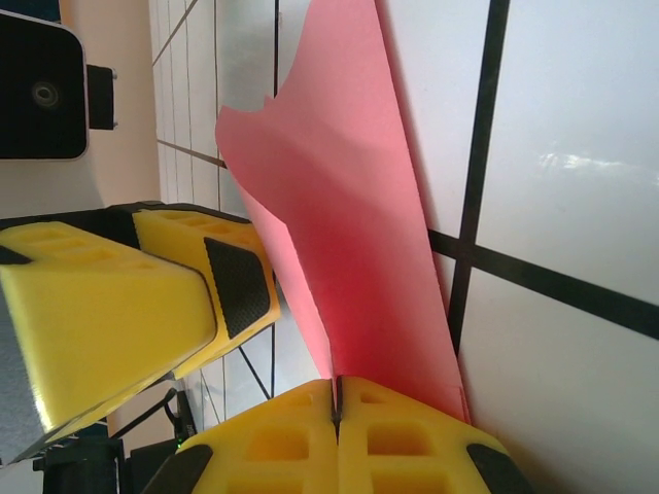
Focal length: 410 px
Estimate the left/right move needed to align the gripper with the thin salmon-pink paper sheet @ (319, 162). In cm, please. Number only. Use signs: + is right. -> -0.5
In the wrist camera, up or down from the end effector centerline, how far is the thin salmon-pink paper sheet @ (319, 162) in cm? Number only. Count down as positive. -> -4.4
